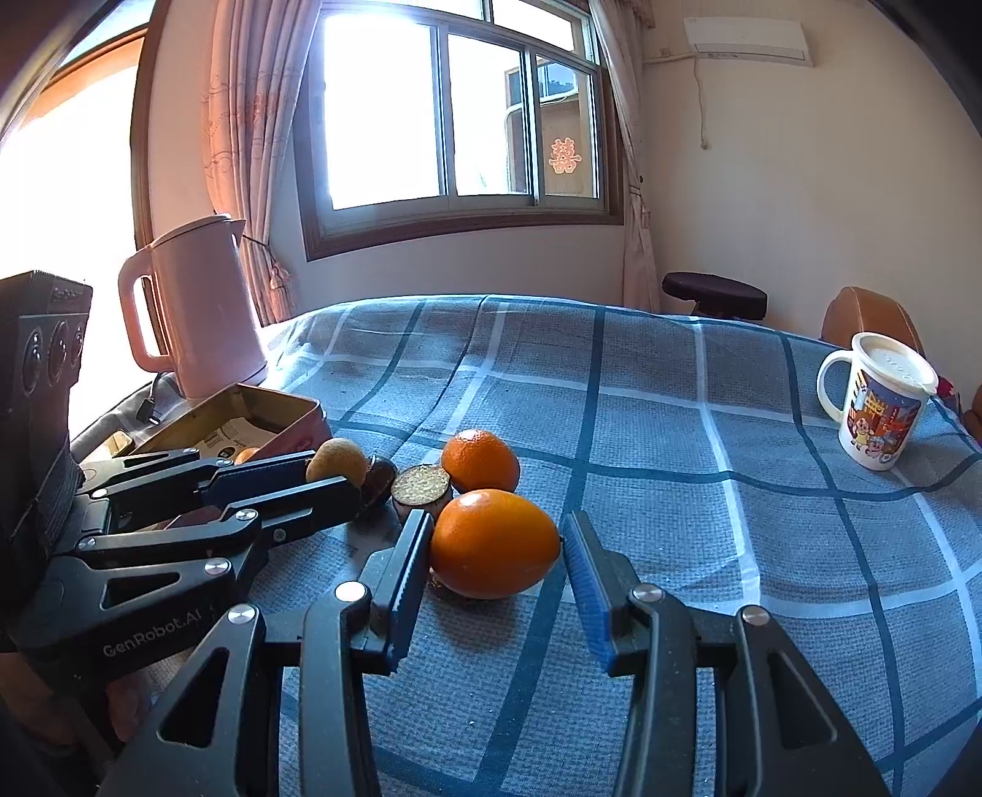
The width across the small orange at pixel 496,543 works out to 0.039 meters.
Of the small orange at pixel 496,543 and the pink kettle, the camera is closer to the small orange.
